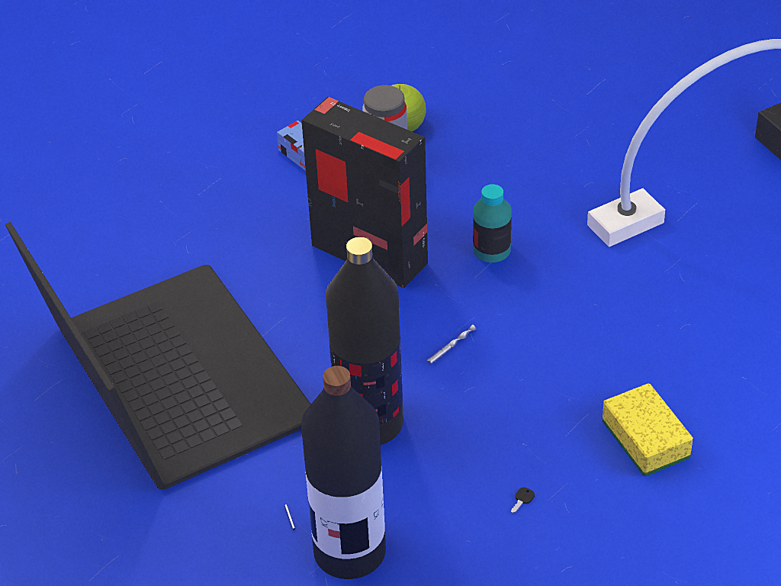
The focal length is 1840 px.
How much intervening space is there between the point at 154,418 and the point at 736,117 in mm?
1021

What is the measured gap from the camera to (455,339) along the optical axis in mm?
2470

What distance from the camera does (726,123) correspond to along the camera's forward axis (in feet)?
9.138

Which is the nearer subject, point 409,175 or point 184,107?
point 409,175

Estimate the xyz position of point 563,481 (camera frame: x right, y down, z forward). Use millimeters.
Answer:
(216, 236, 2300)

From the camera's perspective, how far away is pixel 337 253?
8.513 feet

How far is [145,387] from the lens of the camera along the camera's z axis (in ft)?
7.932

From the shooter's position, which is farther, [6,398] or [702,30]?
[702,30]

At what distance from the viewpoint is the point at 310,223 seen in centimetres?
258.9

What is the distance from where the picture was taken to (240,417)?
2377mm

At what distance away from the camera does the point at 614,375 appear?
2.426 metres

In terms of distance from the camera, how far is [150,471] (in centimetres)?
227.4

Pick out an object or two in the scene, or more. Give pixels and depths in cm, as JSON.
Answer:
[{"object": "laptop", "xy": [181, 371], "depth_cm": 243.6}, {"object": "bottle", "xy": [344, 478], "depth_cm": 207.2}]

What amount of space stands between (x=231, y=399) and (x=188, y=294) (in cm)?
21.0

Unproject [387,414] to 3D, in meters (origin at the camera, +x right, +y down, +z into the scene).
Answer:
(-0.003, 0.153, 2.319)

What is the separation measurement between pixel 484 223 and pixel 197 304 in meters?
0.410

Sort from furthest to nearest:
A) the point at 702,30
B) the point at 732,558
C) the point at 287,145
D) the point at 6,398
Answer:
the point at 702,30, the point at 287,145, the point at 6,398, the point at 732,558

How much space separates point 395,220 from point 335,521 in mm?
503
